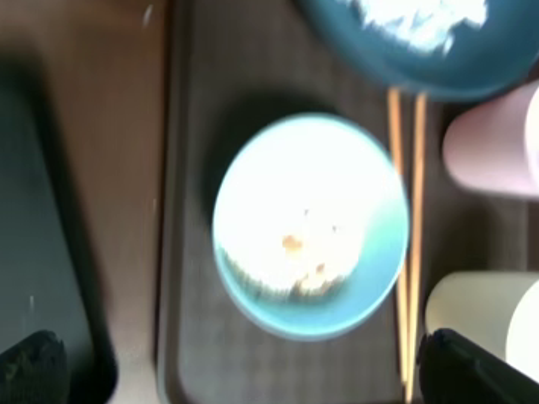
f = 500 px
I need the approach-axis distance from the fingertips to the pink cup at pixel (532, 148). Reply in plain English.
I'd say 18.7cm.
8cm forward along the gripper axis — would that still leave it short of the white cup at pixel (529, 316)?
yep
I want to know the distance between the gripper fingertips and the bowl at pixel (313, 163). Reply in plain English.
22.3cm away.
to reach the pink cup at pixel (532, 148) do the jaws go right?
yep
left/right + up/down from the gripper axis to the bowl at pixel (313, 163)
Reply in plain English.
The gripper should go 4.6cm right and 5.3cm down.
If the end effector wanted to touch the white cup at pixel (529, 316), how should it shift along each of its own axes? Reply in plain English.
It's 16.1cm right, 11.4cm down and 14.1cm forward.
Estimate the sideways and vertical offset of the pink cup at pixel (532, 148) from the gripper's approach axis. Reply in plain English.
Move the gripper 16.5cm right and 3.2cm down.
